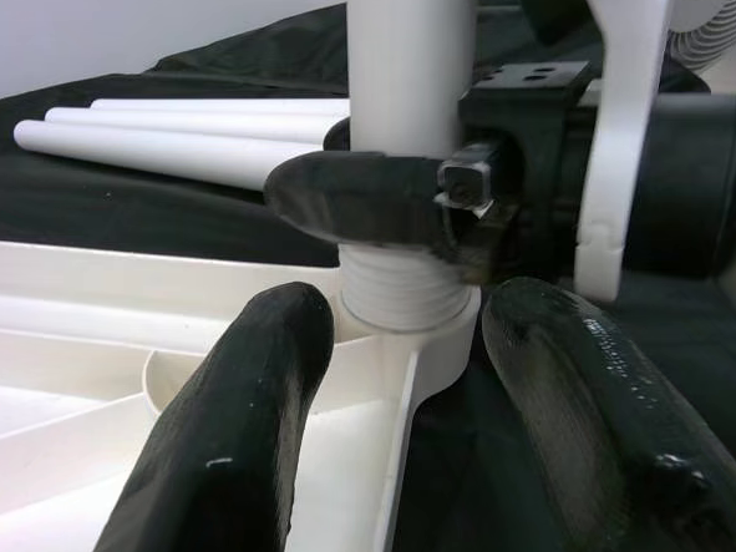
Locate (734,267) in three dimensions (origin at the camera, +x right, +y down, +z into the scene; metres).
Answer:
(0.082, -0.002, 0.114)

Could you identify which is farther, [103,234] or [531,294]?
[103,234]

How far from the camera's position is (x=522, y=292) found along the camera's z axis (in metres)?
0.095

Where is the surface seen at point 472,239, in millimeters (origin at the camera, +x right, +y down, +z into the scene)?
(26, -9, 126)

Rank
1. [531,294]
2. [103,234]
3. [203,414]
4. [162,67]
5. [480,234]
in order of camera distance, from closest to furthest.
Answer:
[203,414] → [531,294] → [480,234] → [103,234] → [162,67]

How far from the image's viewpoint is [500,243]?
0.127m

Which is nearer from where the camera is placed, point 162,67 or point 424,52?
point 424,52

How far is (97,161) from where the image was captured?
0.368 metres

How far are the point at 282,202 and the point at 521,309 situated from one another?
7.9cm

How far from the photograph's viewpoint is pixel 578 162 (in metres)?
0.114

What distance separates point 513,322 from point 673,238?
0.170ft

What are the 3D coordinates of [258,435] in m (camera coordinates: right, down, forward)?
(-0.013, 0.018, 0.059)

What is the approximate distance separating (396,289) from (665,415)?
0.342 ft

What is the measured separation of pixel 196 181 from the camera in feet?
1.160

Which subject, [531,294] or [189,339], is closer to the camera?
[531,294]

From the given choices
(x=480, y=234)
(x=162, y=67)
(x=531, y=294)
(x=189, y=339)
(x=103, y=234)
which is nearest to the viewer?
(x=531, y=294)

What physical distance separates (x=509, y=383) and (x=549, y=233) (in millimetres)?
46

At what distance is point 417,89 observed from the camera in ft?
0.415

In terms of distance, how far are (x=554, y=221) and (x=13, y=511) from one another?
7.67 inches

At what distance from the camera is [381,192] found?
125 millimetres

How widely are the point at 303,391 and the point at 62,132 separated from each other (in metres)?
0.373

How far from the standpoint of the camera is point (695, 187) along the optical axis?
0.108m

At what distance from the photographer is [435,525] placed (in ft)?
0.555
